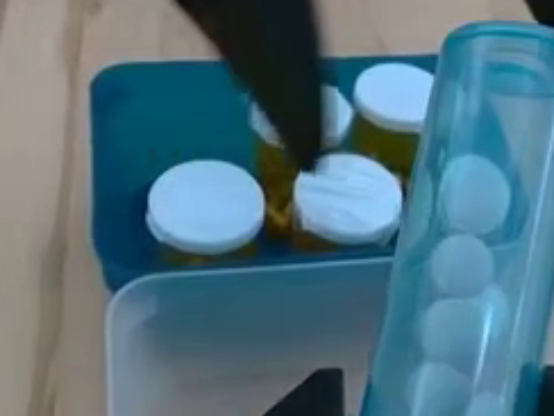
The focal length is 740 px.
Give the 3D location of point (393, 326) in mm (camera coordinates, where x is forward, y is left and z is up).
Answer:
(94, -15, -15)

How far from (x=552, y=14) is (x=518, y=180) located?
2.81 inches

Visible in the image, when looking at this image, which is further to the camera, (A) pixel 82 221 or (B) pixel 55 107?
(B) pixel 55 107

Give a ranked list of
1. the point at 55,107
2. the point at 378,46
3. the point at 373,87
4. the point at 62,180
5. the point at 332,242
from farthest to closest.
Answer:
the point at 378,46, the point at 55,107, the point at 62,180, the point at 373,87, the point at 332,242

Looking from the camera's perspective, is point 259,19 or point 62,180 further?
point 62,180

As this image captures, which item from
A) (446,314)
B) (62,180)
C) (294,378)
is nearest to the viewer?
(446,314)

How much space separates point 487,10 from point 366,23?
96 millimetres

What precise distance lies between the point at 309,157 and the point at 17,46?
1.328 ft

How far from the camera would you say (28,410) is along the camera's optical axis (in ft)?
0.989

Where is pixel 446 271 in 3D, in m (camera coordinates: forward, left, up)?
(0.092, -0.022, -0.008)

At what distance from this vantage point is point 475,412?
3.36 inches

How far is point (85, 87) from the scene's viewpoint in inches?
17.51

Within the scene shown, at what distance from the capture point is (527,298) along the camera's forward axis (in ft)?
0.295

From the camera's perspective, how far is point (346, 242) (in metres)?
0.288

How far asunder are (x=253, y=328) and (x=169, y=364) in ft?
0.140

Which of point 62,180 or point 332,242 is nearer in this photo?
point 332,242

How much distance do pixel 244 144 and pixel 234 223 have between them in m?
0.101

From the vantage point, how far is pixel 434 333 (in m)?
0.089

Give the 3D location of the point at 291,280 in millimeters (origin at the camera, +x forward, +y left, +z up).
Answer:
(279, -6, -28)

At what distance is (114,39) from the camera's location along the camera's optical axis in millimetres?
478

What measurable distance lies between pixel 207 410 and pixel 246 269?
0.233 ft

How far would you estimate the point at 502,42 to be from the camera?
4.02 inches

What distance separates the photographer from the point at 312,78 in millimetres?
106
